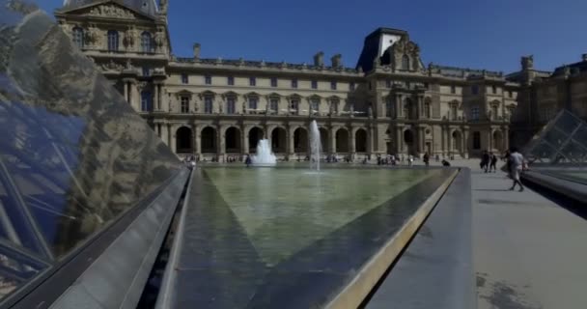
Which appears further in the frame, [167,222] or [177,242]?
[167,222]

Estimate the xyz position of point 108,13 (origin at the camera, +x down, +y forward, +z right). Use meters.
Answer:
(-15.73, 41.09, -20.57)

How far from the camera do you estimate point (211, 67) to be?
48094 millimetres

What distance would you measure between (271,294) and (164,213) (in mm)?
2404

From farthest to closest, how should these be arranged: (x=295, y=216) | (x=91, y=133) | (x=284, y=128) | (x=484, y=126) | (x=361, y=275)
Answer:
(x=484, y=126) → (x=284, y=128) → (x=295, y=216) → (x=91, y=133) → (x=361, y=275)

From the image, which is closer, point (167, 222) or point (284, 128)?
point (167, 222)

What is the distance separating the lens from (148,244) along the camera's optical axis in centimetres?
263

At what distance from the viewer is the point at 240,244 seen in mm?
3186

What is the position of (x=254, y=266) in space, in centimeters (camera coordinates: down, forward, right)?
(78, 255, -27)

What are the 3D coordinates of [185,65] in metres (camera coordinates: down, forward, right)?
(-11.34, 46.91, -13.67)

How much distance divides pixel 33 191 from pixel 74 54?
139 inches

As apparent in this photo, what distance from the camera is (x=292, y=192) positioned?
873 cm

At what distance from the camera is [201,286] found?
1.97 meters

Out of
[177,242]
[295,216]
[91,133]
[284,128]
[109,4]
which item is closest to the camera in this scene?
[177,242]

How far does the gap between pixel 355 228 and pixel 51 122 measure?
9.91 ft

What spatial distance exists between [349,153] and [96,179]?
48.7 m

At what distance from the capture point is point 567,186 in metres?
8.34

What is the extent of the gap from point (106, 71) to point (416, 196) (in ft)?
137

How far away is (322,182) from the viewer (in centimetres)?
1157

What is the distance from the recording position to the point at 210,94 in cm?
4825

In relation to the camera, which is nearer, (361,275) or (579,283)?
(361,275)

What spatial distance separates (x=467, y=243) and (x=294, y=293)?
6.68ft

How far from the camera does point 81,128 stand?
3654mm
